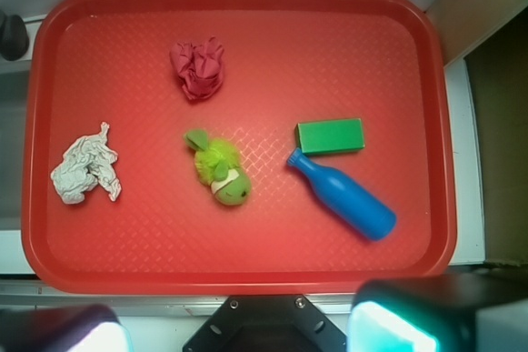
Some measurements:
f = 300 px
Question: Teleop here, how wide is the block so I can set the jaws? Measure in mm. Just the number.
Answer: 31

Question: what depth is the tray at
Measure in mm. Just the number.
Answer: 282

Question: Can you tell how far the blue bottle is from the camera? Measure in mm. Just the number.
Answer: 259

